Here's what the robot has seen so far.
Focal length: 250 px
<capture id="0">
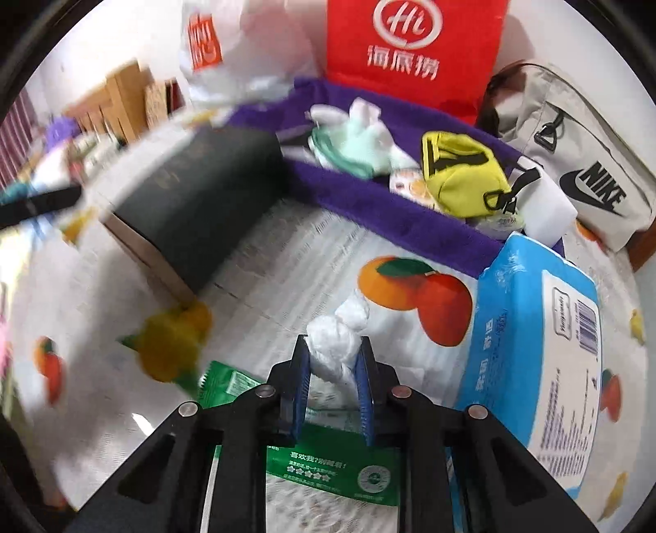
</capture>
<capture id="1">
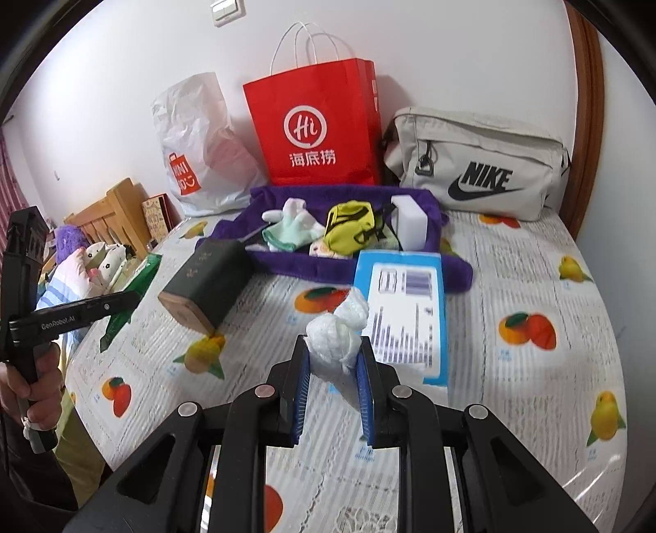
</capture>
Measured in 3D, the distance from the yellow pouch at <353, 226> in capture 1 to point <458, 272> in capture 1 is 5.6 inches.
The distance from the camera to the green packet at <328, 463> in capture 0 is 4.2 inches.
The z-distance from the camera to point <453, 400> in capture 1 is 7.6 inches.
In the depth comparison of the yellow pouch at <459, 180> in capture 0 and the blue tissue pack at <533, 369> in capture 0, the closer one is the blue tissue pack.
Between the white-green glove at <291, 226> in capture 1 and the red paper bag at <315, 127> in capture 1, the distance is 7.5 inches.
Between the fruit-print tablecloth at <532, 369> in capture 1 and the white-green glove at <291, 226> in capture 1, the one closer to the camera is the fruit-print tablecloth.
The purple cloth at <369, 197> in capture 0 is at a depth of 6.4 inches.
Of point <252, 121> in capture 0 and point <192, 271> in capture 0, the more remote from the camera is point <252, 121> in capture 0.
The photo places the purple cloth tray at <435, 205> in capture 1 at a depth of 14.1 inches.
